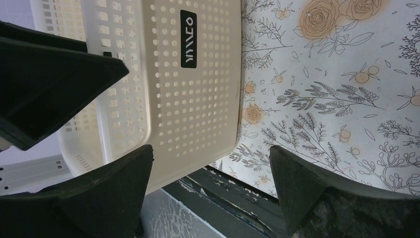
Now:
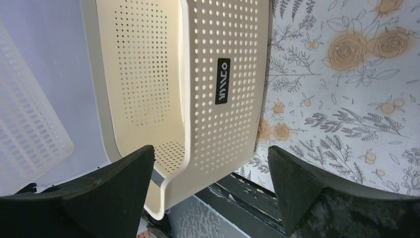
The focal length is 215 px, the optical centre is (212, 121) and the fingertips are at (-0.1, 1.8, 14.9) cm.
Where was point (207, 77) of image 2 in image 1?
[168, 31]
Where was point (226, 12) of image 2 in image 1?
out of view
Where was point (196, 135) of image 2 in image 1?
[159, 104]
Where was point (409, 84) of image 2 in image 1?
[384, 48]
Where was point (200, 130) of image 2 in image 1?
[164, 97]
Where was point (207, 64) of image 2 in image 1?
[167, 15]
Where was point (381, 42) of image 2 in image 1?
[354, 3]
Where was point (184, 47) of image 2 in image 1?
out of view
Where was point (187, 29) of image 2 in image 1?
out of view
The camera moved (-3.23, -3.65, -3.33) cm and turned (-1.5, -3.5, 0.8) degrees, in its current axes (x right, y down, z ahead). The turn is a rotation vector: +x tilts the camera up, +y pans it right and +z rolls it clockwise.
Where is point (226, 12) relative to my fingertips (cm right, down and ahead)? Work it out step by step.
In image 1: out of view, so can't triangulate
Depth by eye ~ 24.8 cm
Right of the camera = (x - centre x) * depth / focal length = (226 - 212) * 24.8 / 215 = 1.6 cm
Down from the camera = (y - centre y) * depth / focal length = (12 - 121) * 24.8 / 215 = -12.6 cm
Offset = (right, down, depth) - fingertips = (1.6, -12.6, 24.8) - (-0.1, 1.8, 14.9) = (1.7, -14.4, 9.9) cm
If I closed now, would that point be between the fingertips? no
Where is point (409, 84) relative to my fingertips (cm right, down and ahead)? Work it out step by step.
In image 1: (384, 48)
Lens distortion: small
Without the rotation = (384, 48) rotated by (1.5, 3.5, -0.8) degrees = (407, 35)
Parallax in y = 35 - 84 = -49 px
Pixels from centre = 35 - 121 = -86 px
Depth = (focal length * move down - pixels from centre * move ahead) / parallax = (215 * (-3.65) - (-86) * (-3.33)) / (-49) = (-784.75 - 286.38) / (-49) = -1071.13 / (-49) = 21.9 cm
Right of the camera ~ 20.5 cm
Down from the camera ~ -3.8 cm
Offset = (right, down, depth) - fingertips = (20.5, -3.8, 21.9) - (-0.1, 1.8, 14.9) = (20.6, -5.6, 7.0) cm
If I closed now, would that point be between the fingertips? no
